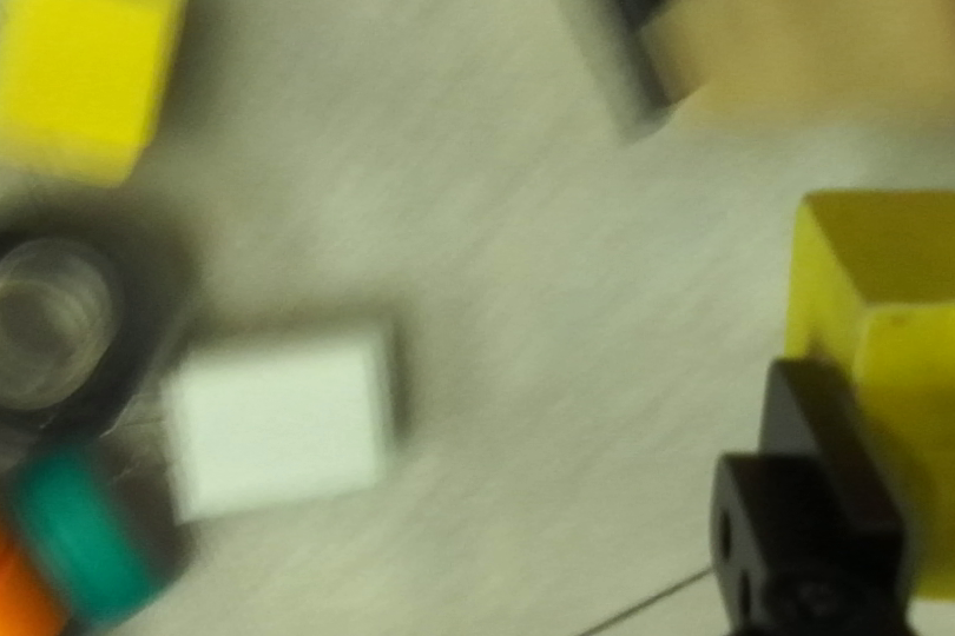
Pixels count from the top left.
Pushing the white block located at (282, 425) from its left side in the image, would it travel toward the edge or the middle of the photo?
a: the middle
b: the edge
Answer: a
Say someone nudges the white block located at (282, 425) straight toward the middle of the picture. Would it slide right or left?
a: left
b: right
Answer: b
